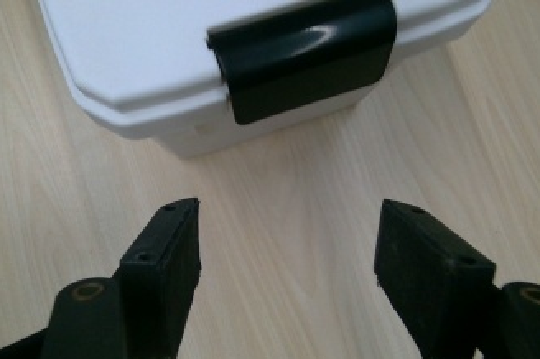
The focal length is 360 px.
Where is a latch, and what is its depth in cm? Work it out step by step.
Pixel: (303, 53)
Edges: (222, 79), (395, 33)
Apparent size = sqrt((395 - 222)^2 + (79 - 33)^2) = 179 px
True size ≈ 6.8 cm
Depth = focal length * true size / apparent size = 360 * 6.8 / 179 = 13.7 cm
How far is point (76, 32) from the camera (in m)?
0.126
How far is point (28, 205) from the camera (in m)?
0.262
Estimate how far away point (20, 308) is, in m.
0.256
